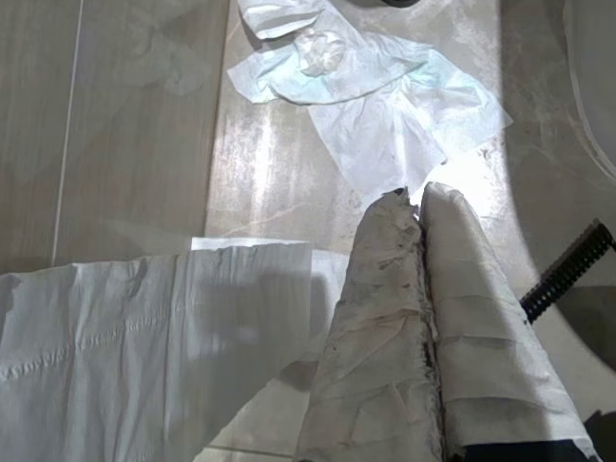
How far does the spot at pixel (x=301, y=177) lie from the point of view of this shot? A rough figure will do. Estimated at 63cm.
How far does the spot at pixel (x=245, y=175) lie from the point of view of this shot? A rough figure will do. Estimated at 64cm.
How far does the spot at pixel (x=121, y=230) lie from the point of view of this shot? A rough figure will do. Estimated at 45cm.
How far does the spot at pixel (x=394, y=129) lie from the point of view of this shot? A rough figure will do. Estimated at 62cm.
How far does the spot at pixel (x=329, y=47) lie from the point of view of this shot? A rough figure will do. Estimated at 60cm.
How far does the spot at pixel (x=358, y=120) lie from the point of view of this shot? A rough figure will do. Estimated at 62cm.
